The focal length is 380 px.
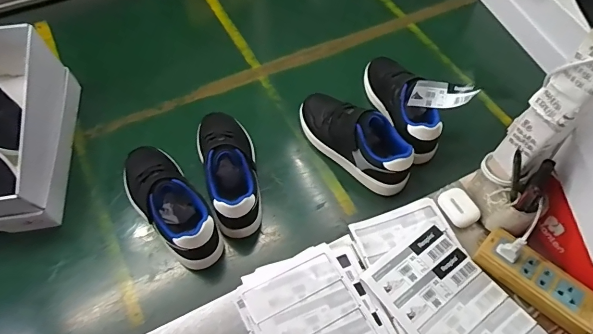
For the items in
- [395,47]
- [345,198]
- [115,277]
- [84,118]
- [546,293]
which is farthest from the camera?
[395,47]

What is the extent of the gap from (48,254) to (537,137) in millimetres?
673

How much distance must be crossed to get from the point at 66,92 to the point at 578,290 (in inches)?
32.50

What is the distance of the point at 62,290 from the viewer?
1.715 ft

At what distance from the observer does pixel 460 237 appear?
54.9cm

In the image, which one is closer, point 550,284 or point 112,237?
point 550,284

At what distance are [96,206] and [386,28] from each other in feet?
2.162

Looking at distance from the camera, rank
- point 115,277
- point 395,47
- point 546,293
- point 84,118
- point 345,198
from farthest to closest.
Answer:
point 395,47, point 84,118, point 345,198, point 115,277, point 546,293

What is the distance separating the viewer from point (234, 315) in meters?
0.485

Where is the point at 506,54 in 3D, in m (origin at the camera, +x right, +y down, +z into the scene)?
(0.482, -0.255, 0.907)

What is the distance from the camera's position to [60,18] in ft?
2.717

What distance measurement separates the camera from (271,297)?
48.3cm

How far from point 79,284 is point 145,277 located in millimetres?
97

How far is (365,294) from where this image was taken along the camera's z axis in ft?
1.635

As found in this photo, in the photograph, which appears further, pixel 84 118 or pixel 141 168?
pixel 84 118

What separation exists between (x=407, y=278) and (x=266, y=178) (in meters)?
0.273

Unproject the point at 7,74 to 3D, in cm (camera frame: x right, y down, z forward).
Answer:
(-49.4, -15.5, 65.8)

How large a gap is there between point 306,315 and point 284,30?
88.5 centimetres

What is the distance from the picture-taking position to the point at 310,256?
1.708ft

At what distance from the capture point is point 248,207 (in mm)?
521

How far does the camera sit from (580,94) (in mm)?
385

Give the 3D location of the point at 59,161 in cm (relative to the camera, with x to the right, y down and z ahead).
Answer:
(-36.6, -0.7, 58.6)

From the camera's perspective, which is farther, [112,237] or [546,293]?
[112,237]
